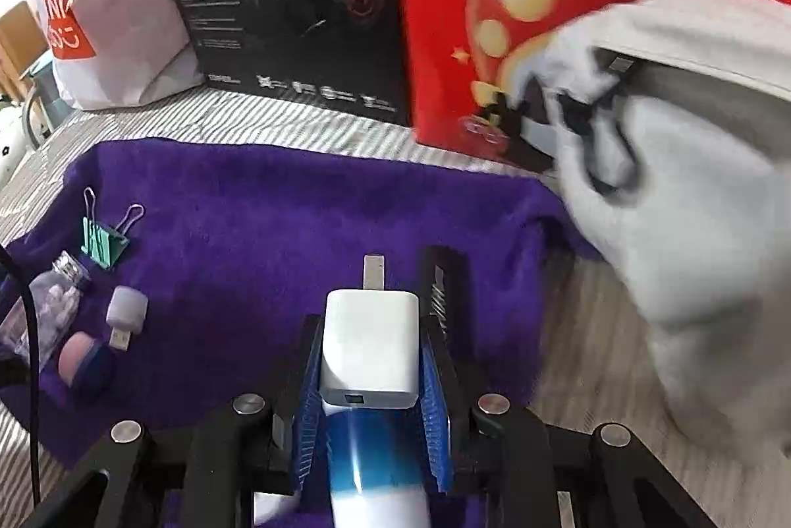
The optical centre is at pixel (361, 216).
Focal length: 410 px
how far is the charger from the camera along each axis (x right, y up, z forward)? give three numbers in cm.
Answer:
[0.0, -3.1, 10.1]
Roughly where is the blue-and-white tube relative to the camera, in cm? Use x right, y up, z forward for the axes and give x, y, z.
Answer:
[0.0, -9.4, 11.9]
